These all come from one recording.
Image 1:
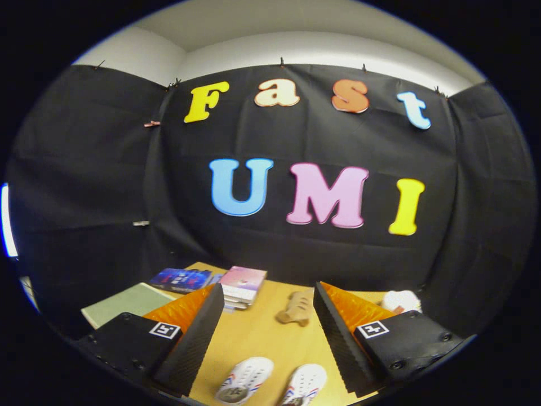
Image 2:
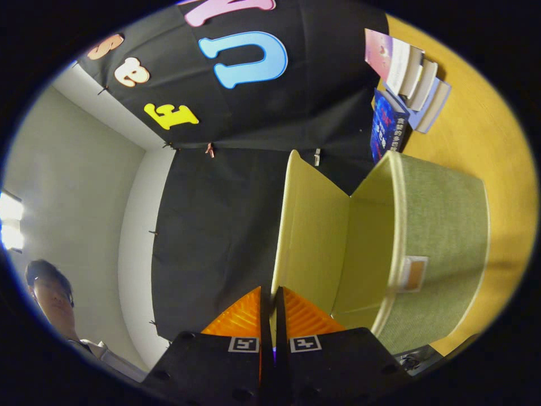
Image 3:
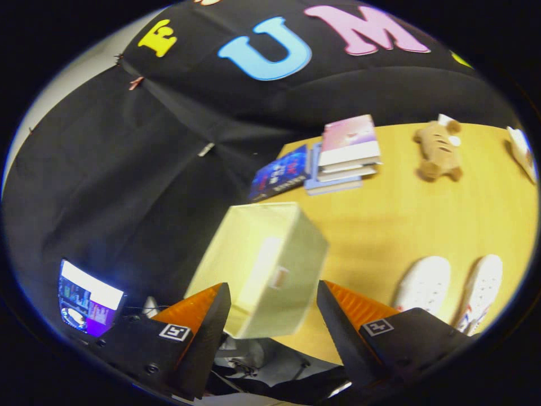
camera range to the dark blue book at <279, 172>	61.8 cm
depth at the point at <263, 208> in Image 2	103.5 cm
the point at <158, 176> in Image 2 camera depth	175.9 cm
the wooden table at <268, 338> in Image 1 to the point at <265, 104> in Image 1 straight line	119.1 cm
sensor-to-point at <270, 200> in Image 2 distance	103.2 cm
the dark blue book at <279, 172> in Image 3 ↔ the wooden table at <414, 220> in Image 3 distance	44.7 cm
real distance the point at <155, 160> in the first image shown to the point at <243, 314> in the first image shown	117.7 cm
